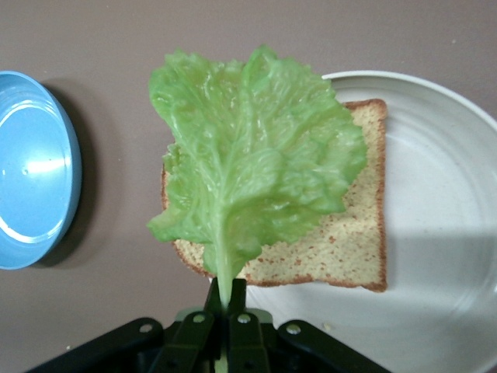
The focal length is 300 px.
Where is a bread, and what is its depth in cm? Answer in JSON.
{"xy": [349, 241], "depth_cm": 18.2}
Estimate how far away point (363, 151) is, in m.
0.138
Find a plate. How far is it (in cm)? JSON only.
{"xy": [443, 194], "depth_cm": 18.1}
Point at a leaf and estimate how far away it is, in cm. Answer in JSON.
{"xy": [248, 155], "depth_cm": 13.8}
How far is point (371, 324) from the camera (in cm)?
19.8
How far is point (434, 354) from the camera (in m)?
0.177
